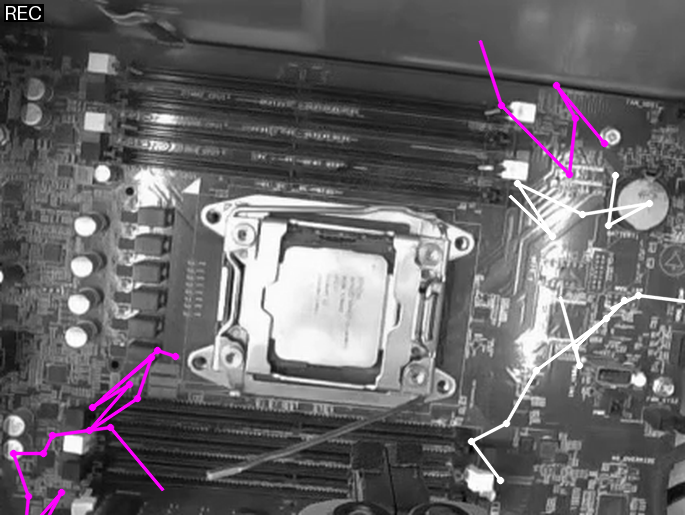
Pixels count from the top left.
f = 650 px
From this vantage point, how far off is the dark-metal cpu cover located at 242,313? 24.1 centimetres
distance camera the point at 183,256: 24.2 centimetres
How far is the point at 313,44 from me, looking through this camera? 22.0 centimetres
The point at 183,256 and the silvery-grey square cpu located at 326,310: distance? 5.7 centimetres
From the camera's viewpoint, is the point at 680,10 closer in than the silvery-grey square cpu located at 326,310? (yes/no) yes
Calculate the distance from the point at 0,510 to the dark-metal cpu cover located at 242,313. 12.3 centimetres
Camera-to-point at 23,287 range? 24.2 centimetres
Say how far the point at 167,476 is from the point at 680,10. 22.9 centimetres
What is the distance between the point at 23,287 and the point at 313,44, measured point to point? 14.1 centimetres
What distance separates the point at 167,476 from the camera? 25.1 centimetres
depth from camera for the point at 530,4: 15.1 centimetres
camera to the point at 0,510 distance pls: 25.2 centimetres
